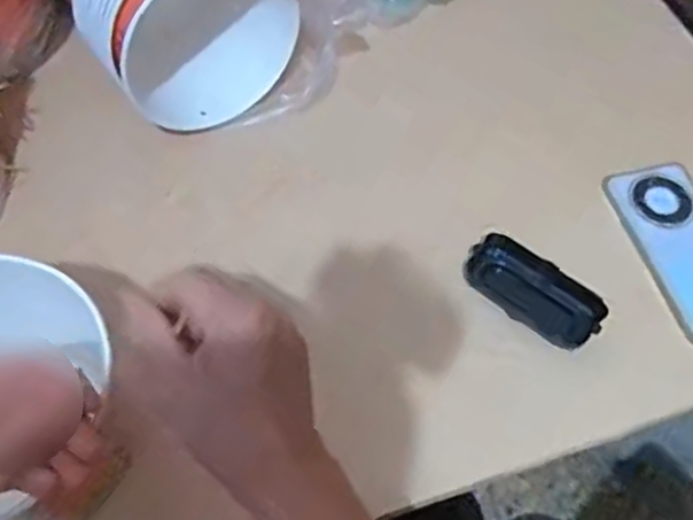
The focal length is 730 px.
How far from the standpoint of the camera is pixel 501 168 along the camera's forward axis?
1090 millimetres

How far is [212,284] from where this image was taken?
1.213 ft

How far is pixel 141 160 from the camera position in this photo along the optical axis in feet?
2.110

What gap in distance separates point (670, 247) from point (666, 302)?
0.052 metres

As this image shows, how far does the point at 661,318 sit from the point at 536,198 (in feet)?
1.707

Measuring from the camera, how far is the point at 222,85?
26.63 inches

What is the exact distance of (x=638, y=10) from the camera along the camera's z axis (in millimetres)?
1021

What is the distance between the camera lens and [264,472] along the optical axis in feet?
1.237

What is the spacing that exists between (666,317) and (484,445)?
192 mm

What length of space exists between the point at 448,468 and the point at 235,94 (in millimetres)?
381

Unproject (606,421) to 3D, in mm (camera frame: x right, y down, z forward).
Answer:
(194, 120, 554)

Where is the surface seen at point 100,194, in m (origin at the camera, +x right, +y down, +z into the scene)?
(-0.215, -0.058, 0.635)

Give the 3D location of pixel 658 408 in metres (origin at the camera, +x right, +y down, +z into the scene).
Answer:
(0.235, 0.110, 0.558)

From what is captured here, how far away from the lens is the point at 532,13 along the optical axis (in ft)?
3.343

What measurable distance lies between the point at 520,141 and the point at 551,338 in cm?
57.6

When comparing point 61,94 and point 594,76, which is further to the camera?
point 594,76

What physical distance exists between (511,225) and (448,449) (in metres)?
0.619

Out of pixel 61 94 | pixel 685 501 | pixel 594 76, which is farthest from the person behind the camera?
pixel 685 501

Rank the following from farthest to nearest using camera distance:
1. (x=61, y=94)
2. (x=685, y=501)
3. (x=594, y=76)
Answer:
(x=685, y=501), (x=594, y=76), (x=61, y=94)

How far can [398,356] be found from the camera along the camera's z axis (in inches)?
22.80

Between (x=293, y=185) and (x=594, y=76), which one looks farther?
(x=594, y=76)

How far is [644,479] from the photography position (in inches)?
46.40
